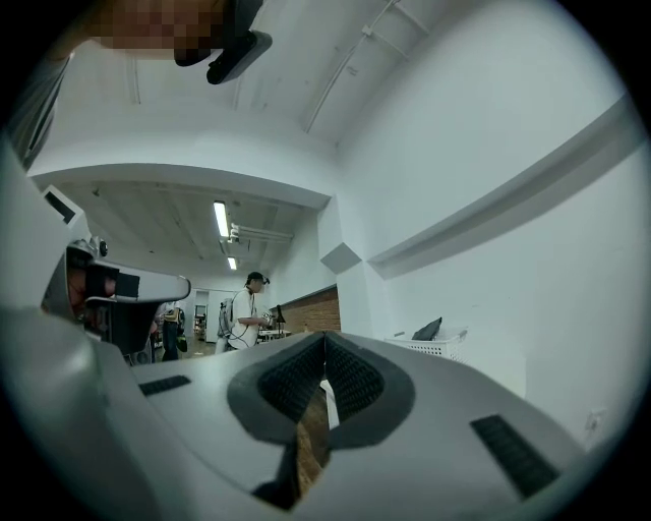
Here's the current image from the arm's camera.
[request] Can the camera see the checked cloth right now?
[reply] no
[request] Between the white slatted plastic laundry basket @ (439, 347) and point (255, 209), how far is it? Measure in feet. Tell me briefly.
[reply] Looks like 11.1 ft.
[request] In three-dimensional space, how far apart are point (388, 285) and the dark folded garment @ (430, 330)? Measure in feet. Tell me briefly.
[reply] About 1.6 ft apart.
